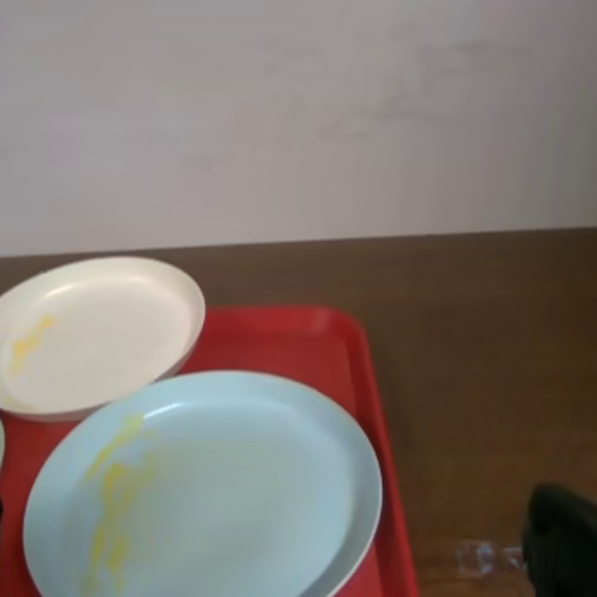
The white plate seen at (82,335) is where the tray seen at (374,410) has to end up. Which way does it move, left or right? Return JSON.
Answer: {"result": "left"}
Would the fingertips overshoot the white plate seen at (82,335) if the gripper advanced 500 millimeters? Return JSON.
Answer: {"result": true}
If the camera-carrying gripper advances 140 millimeters, do the fingertips travel past the point even with the tray seen at (374,410)? Return JSON.
Answer: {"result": false}
